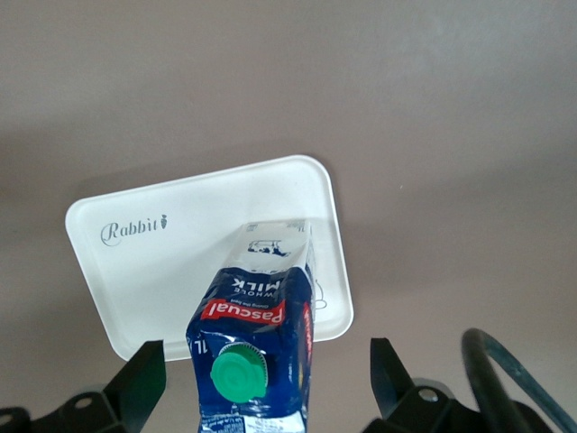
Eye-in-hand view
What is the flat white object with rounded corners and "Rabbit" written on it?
It is a tray.
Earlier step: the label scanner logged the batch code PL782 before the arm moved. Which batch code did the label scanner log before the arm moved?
The label scanner logged batch code PL782.
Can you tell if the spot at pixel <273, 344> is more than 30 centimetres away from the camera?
nope
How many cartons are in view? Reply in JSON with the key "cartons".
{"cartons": 1}
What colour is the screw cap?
The screw cap is green.
